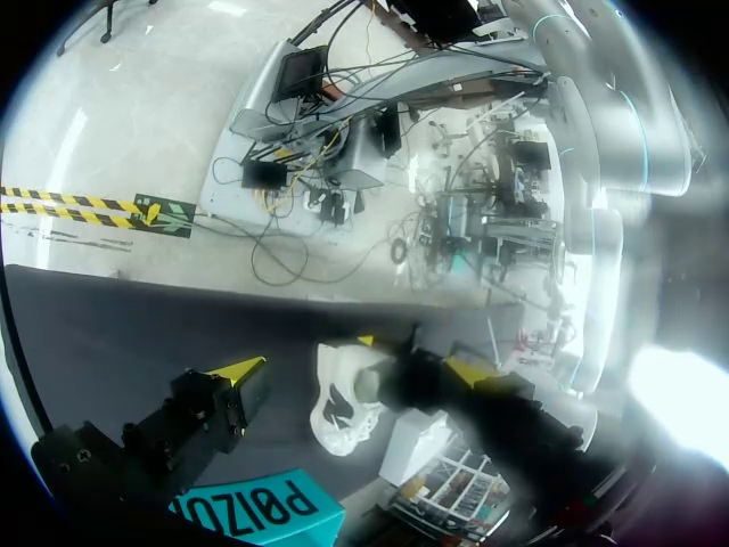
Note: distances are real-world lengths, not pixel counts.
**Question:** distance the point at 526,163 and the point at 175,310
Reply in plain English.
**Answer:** About 301.9 cm.

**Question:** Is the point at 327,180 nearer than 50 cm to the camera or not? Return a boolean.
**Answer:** False

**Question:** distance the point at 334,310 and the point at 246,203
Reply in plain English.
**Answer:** roughly 72.2 cm

